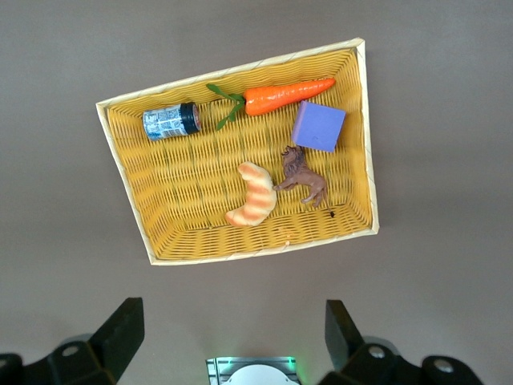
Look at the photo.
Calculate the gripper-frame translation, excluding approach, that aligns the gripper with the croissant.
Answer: Right: 0.02 m; up: 0.02 m.
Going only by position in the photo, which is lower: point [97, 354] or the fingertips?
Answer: Point [97, 354].
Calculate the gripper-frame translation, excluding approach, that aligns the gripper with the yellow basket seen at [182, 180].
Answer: Left: 0.12 m; up: 0.04 m.
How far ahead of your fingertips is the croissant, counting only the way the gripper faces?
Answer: 0.35 m.
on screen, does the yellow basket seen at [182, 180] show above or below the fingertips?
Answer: Above.
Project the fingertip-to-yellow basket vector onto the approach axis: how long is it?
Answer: 0.39 m.
